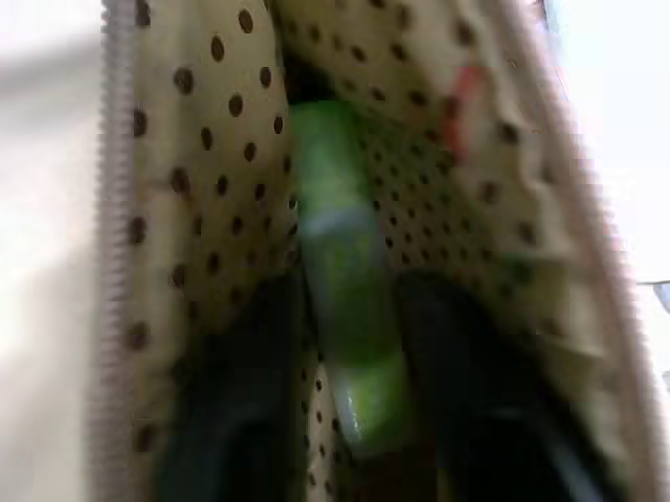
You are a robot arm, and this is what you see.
In this picture, how far from the camera is the point at x=454, y=310? Roughly is fine. Say it as you would aloud. Answer: seventy-two millimetres
In this picture, how far from the camera is the point at x=359, y=234? Roughly is fine. Say it as you would aloud. Answer: one hundred ten millimetres
In this picture, how far from the camera is the point at x=223, y=331? Roughly is fine. Say it as you would aloud. Answer: sixty-eight millimetres
In this picture, how far from the camera is the point at x=595, y=358? Roughly is fine. Say it as you would aloud. Answer: fifty-three millimetres
In this picture, how far from the camera is the point at x=322, y=167? Roughly is fine. Say it as you would aloud. Answer: one hundred eight millimetres
